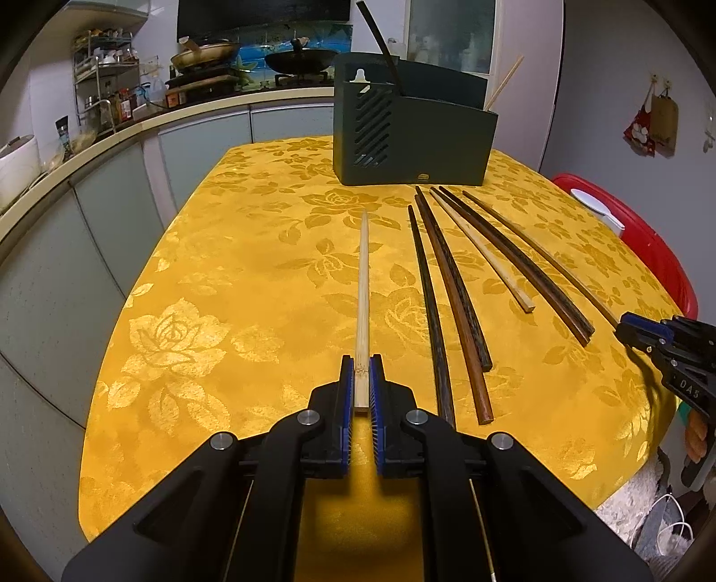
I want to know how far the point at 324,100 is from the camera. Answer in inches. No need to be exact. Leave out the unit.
31
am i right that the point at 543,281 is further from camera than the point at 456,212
no
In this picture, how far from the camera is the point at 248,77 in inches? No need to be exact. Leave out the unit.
39
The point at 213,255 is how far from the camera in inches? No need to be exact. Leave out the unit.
8
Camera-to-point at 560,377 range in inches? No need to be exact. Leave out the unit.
5
